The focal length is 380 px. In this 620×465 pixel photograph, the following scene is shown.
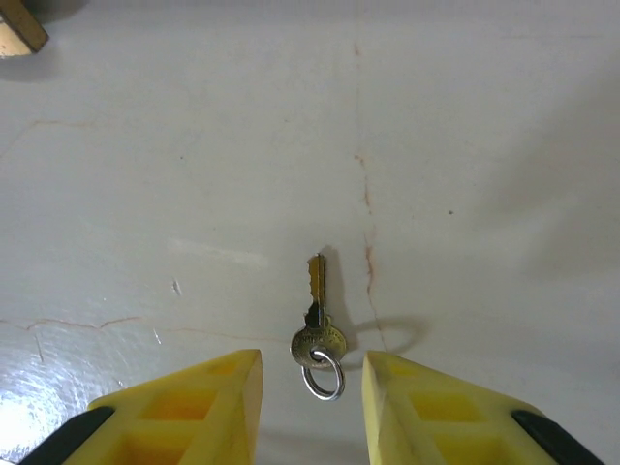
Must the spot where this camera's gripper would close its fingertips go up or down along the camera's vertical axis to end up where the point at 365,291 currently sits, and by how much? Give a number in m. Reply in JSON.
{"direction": "up", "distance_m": 0.018}

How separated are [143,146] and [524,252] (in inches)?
4.09

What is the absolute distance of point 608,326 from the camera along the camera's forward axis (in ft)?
0.306

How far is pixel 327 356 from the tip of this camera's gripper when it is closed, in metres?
0.016

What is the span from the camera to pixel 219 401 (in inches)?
2.62

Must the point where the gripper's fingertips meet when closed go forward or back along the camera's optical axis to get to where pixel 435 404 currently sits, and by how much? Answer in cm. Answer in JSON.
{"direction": "back", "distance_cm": 2.2}

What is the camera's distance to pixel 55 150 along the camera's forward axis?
0.112 m

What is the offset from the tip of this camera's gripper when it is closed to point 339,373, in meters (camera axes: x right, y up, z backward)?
(0.008, -0.008, -0.018)

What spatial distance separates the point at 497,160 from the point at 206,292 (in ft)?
0.285

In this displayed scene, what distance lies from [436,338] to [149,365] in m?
0.094

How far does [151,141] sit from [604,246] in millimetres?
117

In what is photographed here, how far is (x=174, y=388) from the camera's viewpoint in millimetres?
72

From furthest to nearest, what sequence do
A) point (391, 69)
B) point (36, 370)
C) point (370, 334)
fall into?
point (36, 370) > point (370, 334) > point (391, 69)

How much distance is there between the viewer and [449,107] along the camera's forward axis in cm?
8.7

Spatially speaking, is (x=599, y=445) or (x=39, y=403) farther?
(x=39, y=403)

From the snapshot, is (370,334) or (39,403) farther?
(39,403)

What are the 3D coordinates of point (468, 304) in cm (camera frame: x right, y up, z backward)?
(4.2, -1.9, -9.9)

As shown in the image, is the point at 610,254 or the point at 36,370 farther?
the point at 36,370

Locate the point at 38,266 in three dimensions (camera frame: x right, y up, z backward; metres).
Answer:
(-0.090, -0.012, -0.126)

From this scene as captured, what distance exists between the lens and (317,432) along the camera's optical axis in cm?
12.1

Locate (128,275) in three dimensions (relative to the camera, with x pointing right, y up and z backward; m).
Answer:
(-0.056, -0.014, -0.119)

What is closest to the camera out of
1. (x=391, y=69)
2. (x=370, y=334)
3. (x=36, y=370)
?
(x=391, y=69)

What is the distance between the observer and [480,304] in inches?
3.87

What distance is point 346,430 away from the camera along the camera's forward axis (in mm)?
119

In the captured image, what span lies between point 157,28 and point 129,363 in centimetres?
10.6

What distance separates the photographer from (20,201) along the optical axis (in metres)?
0.120
